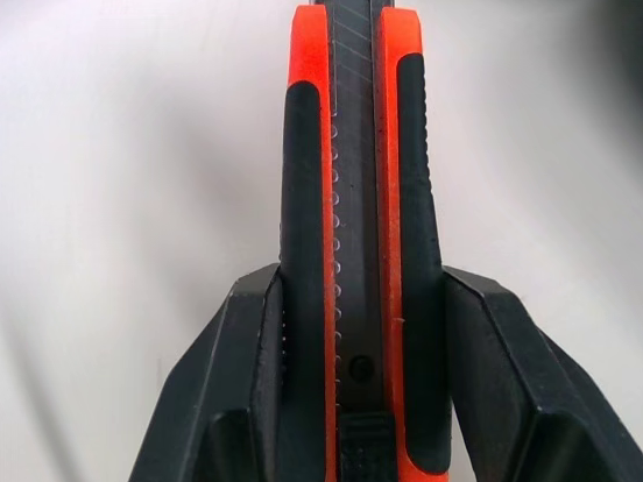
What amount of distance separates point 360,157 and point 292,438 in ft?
0.189

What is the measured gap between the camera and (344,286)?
9.1 cm

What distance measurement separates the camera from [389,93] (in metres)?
0.097

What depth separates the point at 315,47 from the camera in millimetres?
102

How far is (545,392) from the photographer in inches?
2.33

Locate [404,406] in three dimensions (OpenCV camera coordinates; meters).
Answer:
(0.015, 0.030, 0.082)

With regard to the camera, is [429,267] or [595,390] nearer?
[595,390]

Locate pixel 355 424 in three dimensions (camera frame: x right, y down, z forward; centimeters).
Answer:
(0.6, 3.4, 8.3)

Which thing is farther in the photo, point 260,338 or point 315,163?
point 315,163

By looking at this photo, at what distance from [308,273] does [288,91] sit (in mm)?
41

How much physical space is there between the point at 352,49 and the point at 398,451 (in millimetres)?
86

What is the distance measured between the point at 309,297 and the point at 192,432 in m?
0.034

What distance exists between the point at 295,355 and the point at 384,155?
0.044 metres

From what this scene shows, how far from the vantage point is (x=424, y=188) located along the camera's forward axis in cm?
9.3

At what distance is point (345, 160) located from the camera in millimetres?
99

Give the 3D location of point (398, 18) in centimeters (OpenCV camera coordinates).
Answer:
(1.7, -4.9, 10.3)

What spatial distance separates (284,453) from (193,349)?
0.028 m

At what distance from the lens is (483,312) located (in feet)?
0.233

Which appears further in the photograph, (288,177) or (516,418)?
(288,177)

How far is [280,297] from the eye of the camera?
0.086m

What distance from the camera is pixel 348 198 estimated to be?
0.314ft
